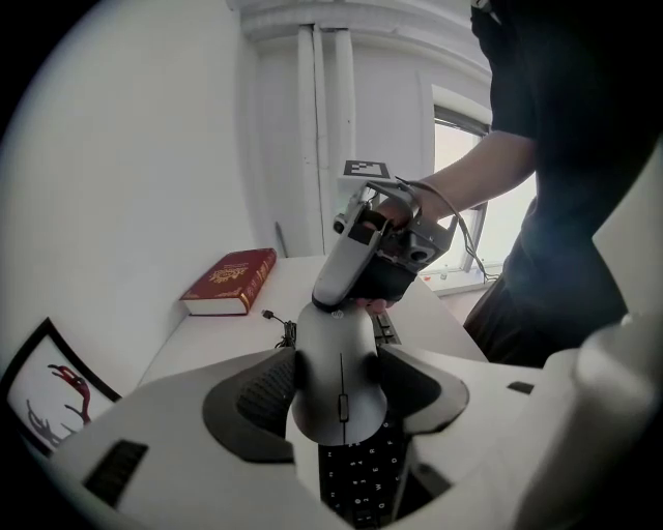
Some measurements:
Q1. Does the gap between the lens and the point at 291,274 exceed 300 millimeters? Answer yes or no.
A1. yes

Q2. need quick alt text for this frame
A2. A wrist-camera view of a gripper around a computer mouse above a white desk, with a red book and a person in dark clothes nearby.

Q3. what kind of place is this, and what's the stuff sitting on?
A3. It's a white-walled room, with the items on a white desk or table.

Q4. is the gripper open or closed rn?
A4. It's partly open, with its jaws on either side of a silver-grey mouse.

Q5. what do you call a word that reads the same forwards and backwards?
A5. A palindrome

